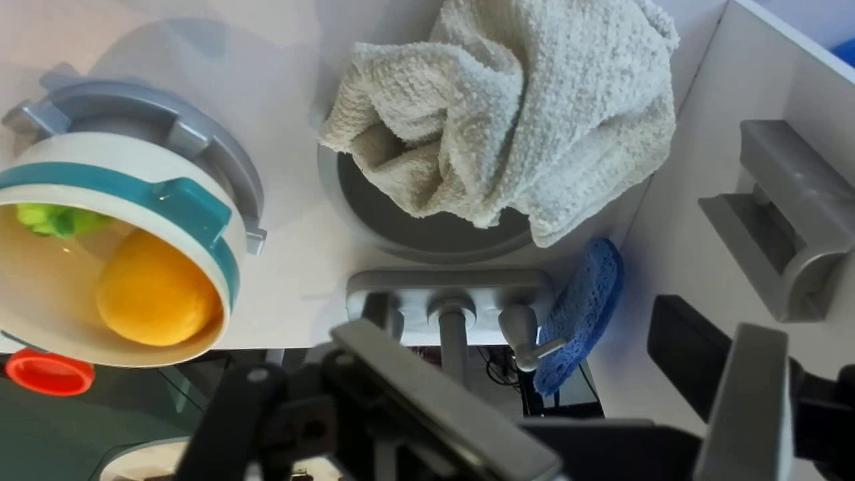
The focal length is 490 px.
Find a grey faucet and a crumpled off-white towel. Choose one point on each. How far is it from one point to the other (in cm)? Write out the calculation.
Grey faucet: pixel (454, 333), depth ≈ 35.5 cm
Crumpled off-white towel: pixel (534, 113), depth ≈ 17.5 cm
Offset across the image ≈ 11.4 cm
Depth offset = 35.5 - 17.5 = 18.0 cm
Straight-line distance = sqrt(offset across the image^2 + depth offset^2) = sqrt(11.4^2 + 18.0^2) = 21.3 cm
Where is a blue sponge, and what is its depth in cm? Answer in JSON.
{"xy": [582, 313], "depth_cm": 32.1}
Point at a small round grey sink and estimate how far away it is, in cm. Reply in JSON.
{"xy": [428, 234], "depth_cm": 33.4}
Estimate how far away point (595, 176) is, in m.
0.20
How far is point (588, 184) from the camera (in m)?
0.20
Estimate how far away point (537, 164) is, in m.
0.18
